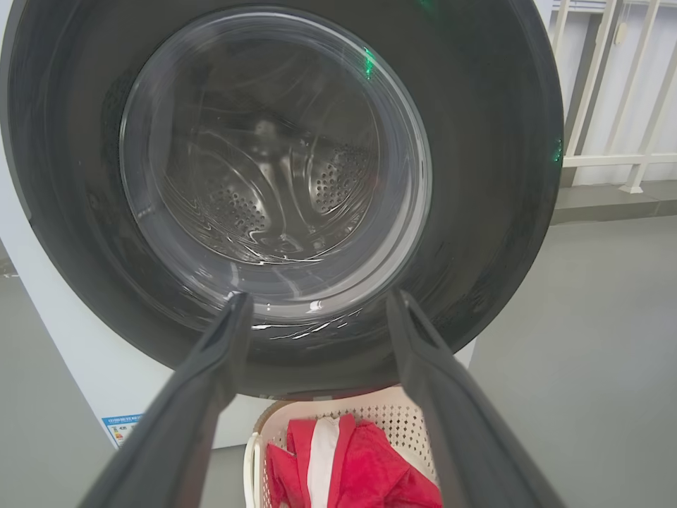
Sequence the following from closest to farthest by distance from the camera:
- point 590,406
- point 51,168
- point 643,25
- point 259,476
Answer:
point 51,168
point 259,476
point 590,406
point 643,25

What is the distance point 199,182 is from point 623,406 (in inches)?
32.91

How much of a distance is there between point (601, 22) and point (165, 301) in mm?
1673

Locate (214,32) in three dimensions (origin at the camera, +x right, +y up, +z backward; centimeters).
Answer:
(-11.0, 19.7, -28.7)

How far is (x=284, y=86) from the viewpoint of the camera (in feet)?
1.113

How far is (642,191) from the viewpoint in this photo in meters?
1.432

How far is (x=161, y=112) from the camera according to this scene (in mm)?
325

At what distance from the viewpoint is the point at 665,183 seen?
147.0 cm

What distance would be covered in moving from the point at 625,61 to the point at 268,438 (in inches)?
67.26

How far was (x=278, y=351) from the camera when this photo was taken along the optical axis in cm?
40.8

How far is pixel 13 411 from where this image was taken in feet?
2.011

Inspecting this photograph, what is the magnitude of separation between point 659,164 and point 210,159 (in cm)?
187.8

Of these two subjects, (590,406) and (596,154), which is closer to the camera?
(590,406)

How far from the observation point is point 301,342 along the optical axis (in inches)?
16.18

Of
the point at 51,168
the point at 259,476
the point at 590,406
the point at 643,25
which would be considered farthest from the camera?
the point at 643,25

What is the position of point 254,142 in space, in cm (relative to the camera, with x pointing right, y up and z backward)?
(-9.3, 12.4, -36.9)

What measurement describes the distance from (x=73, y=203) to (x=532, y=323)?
0.958m

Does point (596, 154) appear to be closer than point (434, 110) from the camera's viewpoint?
No

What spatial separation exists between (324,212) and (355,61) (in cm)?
17.0

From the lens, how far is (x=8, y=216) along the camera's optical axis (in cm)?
31.5

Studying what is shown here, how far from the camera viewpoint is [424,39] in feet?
0.964

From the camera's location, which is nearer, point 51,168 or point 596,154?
point 51,168

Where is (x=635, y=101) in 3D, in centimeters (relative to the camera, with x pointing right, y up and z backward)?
(115.4, 59.4, -131.3)
